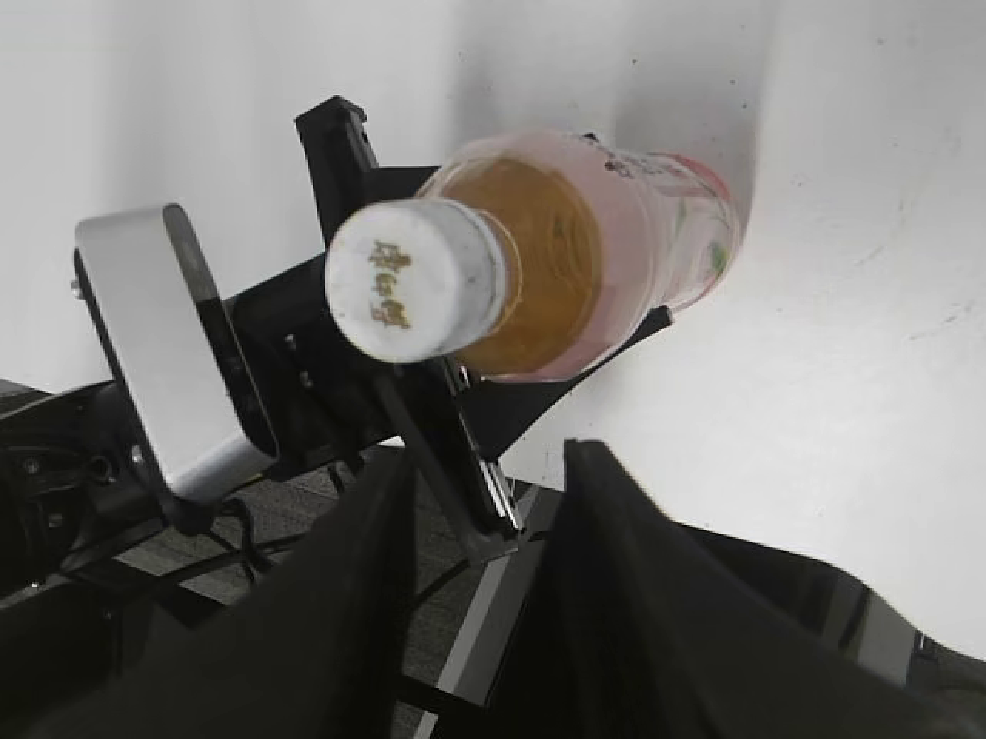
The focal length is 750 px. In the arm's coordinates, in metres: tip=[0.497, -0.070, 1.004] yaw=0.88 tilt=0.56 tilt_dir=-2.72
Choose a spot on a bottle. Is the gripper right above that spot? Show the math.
Bottle: pixel (532, 254)
Where the gripper would land: (740, 314)
Gap right in the picture: about -0.007 m
Gap up in the picture: about 0.037 m
Picture right, in the arm's axes = (cos(yaw), sin(yaw)) = (cos(0.88), sin(0.88)) = (0.637, 0.771)
Picture up, in the arm's axes = (-sin(yaw), cos(yaw)) = (-0.771, 0.637)
Move = gap right * picture right + gap up * picture up = -0.007 * (0.637, 0.771) + 0.037 * (-0.771, 0.637) = (-0.033, 0.018) m
Goal = tip + move = (0.497, -0.070) + (-0.033, 0.018) = (0.464, -0.052) m
Distance to move = sqrt((-0.033)^2 + 0.018^2) = 0.038 m
Lined up (within 0.02 m)? 0.038 >= 0.02, so no
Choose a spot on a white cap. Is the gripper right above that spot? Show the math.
White cap: pixel (416, 268)
Where the gripper would land: (740, 314)
Gap right in the picture: about -0.014 m
Gap up in the picture: about 0.036 m
Picture right, in the arm's axes = (cos(yaw), sin(yaw)) = (cos(0.88), sin(0.88)) = (0.637, 0.771)
Picture up, in the arm's axes = (-sin(yaw), cos(yaw)) = (-0.771, 0.637)
Move = gap right * picture right + gap up * picture up = -0.014 * (0.637, 0.771) + 0.036 * (-0.771, 0.637) = (-0.037, 0.012) m
Goal = tip + move = (0.497, -0.070) + (-0.037, 0.012) = (0.460, -0.058) m
Distance to move = sqrt((-0.037)^2 + 0.012^2) = 0.039 m
Lined up (within 0.02 m)? 0.039 >= 0.02, so no
